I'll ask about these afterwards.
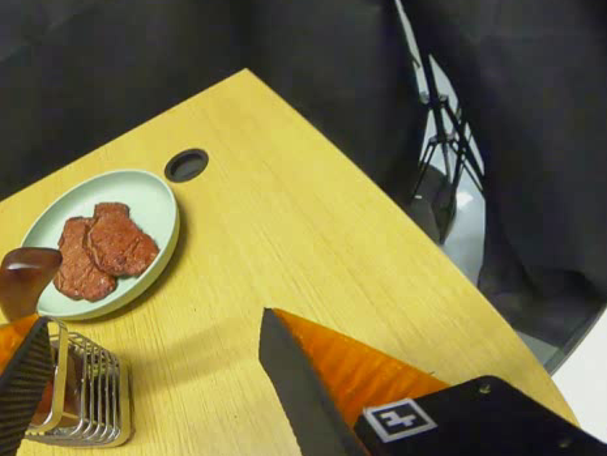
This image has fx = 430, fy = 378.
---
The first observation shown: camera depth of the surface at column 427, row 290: 30 cm
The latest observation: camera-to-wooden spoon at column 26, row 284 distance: 15 cm
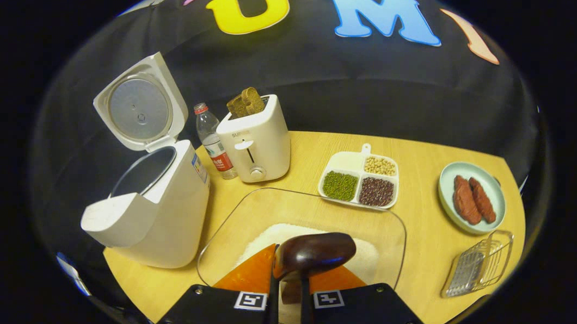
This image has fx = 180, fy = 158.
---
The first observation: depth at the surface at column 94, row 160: 52 cm
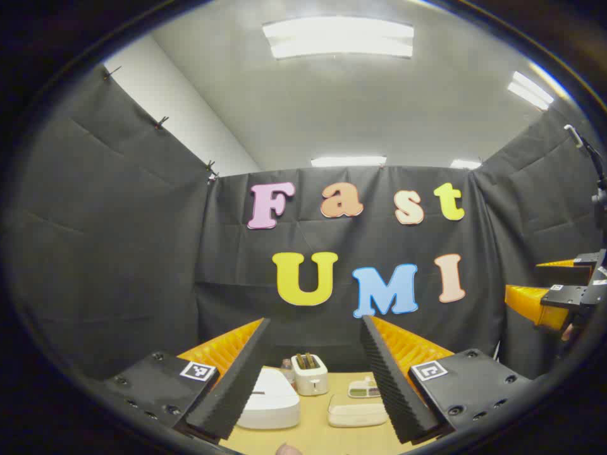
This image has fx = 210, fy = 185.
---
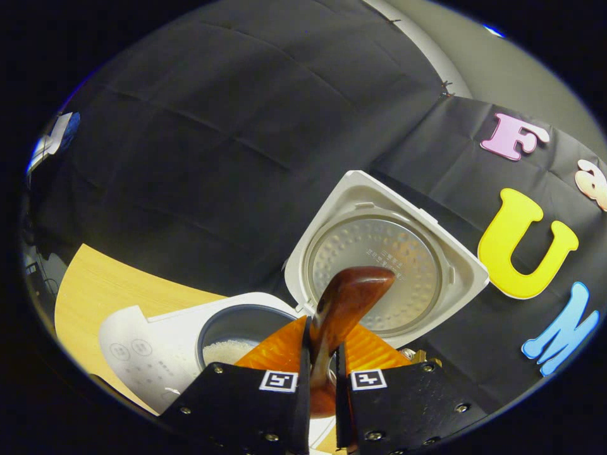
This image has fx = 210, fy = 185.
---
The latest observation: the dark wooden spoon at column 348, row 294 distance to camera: 8 cm
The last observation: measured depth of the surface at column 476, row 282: 15 cm
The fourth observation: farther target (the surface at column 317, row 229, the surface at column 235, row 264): The surface at column 235, row 264
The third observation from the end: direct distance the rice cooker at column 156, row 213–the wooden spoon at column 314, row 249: 22 cm
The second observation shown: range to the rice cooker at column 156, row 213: 18 cm
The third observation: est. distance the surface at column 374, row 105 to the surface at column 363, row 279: 233 cm
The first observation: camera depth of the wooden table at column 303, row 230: 37 cm
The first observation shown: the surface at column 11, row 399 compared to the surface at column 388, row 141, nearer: The surface at column 11, row 399
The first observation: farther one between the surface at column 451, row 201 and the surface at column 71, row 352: The surface at column 451, row 201
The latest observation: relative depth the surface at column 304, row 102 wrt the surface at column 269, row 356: 49 cm
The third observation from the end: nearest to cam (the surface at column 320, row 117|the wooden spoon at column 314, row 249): The wooden spoon at column 314, row 249
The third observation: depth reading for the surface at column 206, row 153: 208 cm
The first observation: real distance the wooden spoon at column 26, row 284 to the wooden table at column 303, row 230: 25 cm
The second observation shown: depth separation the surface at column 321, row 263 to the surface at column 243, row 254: 18 cm
